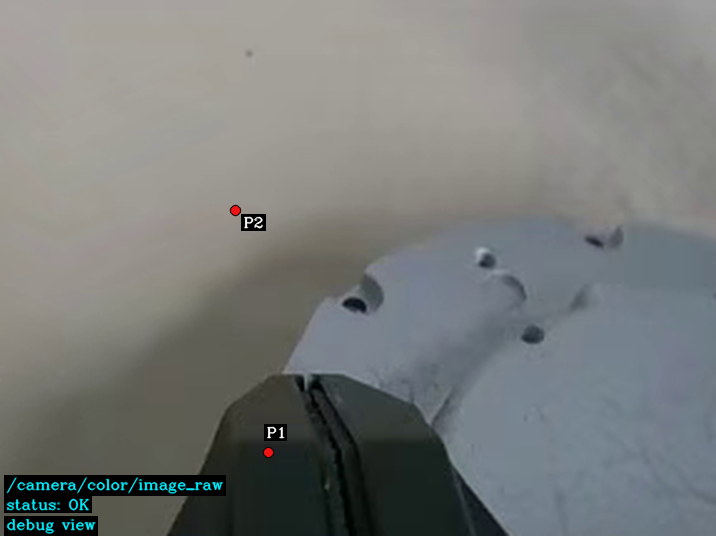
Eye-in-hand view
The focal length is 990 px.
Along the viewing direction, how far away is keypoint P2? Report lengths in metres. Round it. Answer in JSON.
{"value_m": 0.13}
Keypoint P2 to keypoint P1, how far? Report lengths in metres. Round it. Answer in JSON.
{"value_m": 0.06}
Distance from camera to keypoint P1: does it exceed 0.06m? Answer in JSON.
{"value": true}
